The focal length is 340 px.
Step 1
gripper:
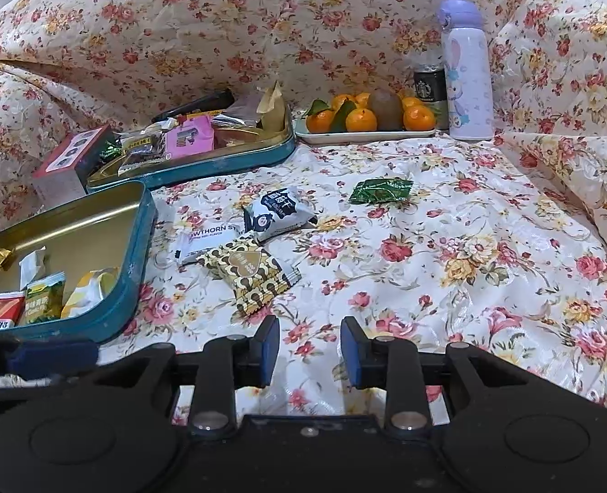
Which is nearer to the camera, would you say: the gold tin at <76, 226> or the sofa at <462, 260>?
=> sofa
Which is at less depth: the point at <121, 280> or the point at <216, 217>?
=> point at <121, 280>
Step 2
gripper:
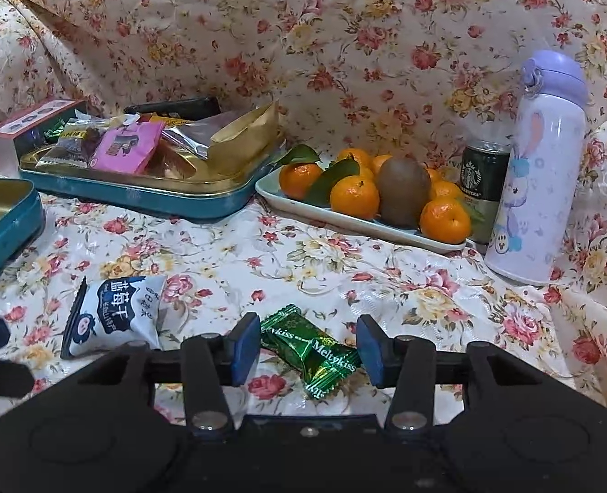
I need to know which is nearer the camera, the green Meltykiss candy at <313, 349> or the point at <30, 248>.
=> green Meltykiss candy at <313, 349>
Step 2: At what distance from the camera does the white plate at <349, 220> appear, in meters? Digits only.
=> 0.266
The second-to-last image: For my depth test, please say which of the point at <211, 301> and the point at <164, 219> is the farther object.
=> point at <164, 219>
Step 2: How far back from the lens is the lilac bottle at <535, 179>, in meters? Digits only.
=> 0.214
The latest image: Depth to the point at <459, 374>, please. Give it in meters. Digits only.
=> 0.082
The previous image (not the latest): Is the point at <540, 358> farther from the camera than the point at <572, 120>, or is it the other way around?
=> point at <572, 120>
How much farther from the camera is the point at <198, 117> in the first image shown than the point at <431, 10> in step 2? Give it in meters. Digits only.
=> 0.179
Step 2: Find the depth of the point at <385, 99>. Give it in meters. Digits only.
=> 0.331
